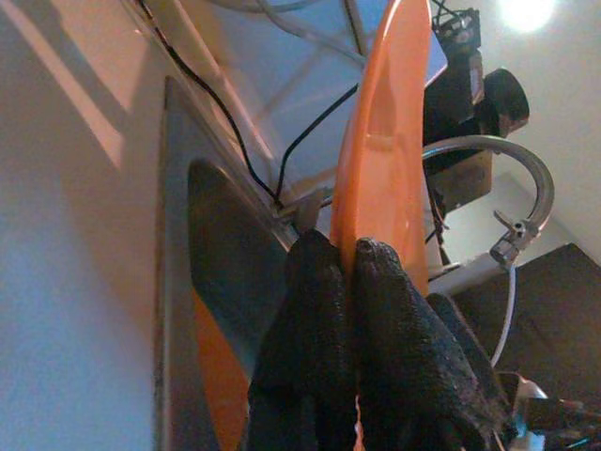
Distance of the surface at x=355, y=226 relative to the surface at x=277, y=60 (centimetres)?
41.2
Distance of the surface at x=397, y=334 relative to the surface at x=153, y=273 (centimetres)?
15.1
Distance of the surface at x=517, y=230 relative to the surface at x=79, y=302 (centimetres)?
41.7
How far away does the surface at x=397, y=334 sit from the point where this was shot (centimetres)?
6.4
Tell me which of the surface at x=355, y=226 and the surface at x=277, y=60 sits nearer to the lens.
surface at x=355, y=226
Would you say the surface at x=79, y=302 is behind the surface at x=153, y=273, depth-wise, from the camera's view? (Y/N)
N.
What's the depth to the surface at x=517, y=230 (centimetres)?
41.0
